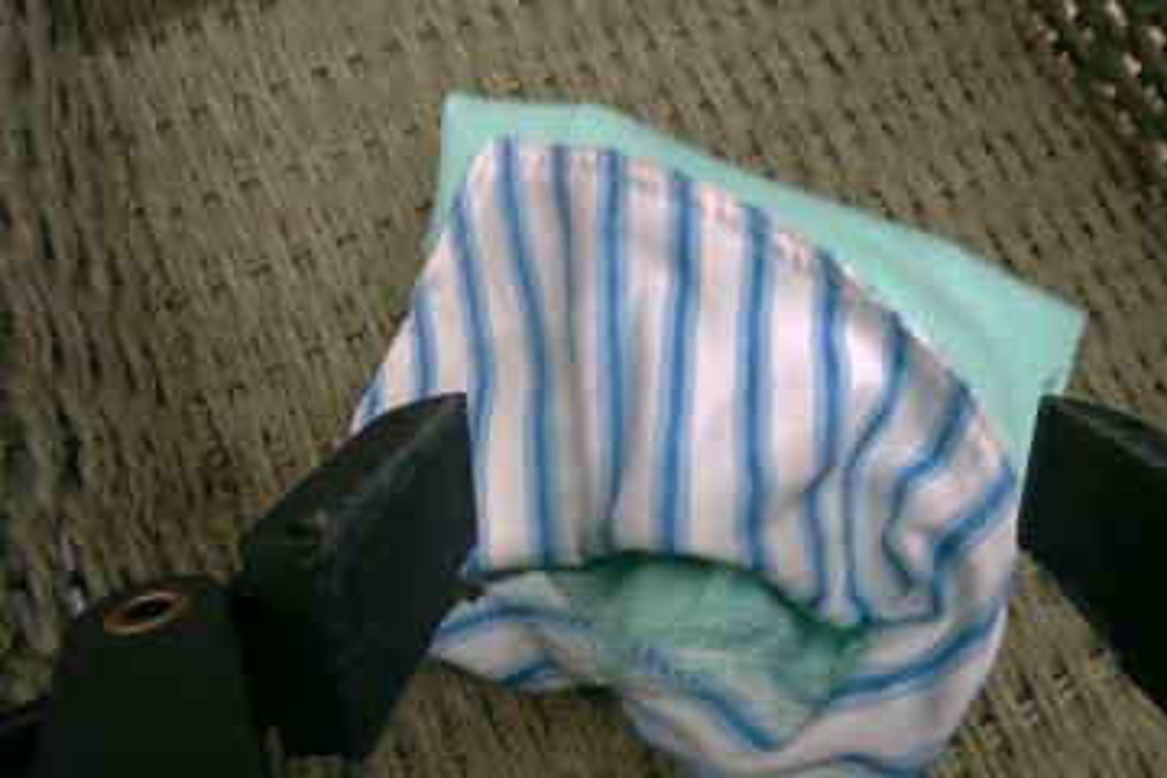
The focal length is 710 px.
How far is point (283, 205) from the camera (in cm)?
18.4
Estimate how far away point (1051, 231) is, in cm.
19.2
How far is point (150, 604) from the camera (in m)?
0.063
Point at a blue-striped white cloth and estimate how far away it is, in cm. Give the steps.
Position in the image: (727, 419)
Opposite edges: (451, 221), (964, 707)
Size in the image = sqrt((964 - 451)^2 + (707 - 221)^2) = 707 px
Actual size ≈ 13.3 cm
Distance from the camera = focal length * actual size / size in the image = 710 * 13.3 / 707 = 13.4 cm
